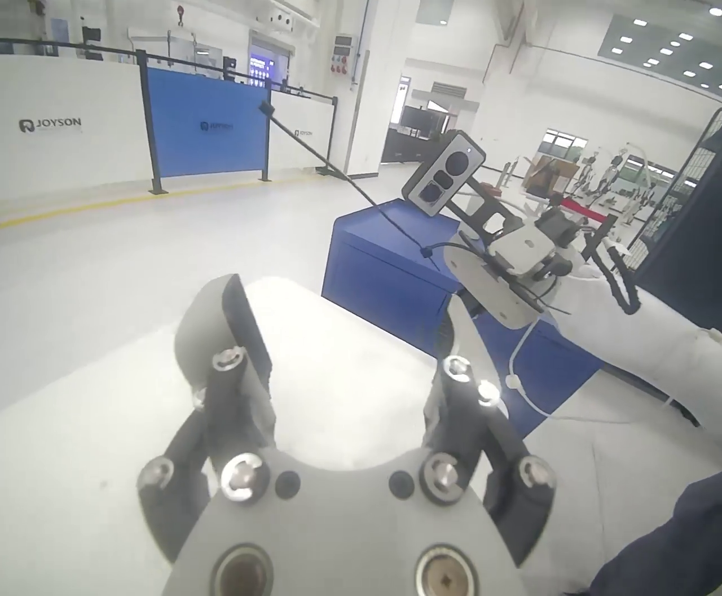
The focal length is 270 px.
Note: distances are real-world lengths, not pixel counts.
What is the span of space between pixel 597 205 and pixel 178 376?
22.134 ft

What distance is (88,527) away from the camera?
24.3 cm

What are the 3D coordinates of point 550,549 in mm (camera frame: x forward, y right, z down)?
(869, 709, 894)

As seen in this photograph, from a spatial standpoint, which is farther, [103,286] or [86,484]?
[103,286]

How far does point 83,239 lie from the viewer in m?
1.783

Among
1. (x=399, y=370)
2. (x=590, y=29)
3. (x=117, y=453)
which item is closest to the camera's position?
(x=117, y=453)

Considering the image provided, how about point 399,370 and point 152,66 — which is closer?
point 399,370

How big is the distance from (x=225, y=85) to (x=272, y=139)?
81.2 cm

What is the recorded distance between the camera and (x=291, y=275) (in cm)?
190.6

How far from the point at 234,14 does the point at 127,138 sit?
130.66 inches

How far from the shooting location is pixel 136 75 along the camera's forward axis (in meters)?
2.071

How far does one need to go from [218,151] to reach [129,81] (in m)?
0.973

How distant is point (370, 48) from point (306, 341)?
449.0cm

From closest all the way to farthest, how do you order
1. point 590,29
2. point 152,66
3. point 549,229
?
point 549,229 < point 152,66 < point 590,29

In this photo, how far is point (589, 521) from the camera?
961mm

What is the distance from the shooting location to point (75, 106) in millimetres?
1869

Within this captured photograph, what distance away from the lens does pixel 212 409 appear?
0.069 m

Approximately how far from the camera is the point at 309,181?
4.089 metres

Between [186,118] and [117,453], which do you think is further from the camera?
[186,118]

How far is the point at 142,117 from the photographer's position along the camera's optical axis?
7.407 ft

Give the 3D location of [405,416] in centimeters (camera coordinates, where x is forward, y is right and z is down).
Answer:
(43.5, 8.9, 19.2)

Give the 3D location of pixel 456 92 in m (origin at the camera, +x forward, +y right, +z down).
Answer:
(5.522, 2.227, -4.352)

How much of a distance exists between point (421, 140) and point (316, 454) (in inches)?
258.90
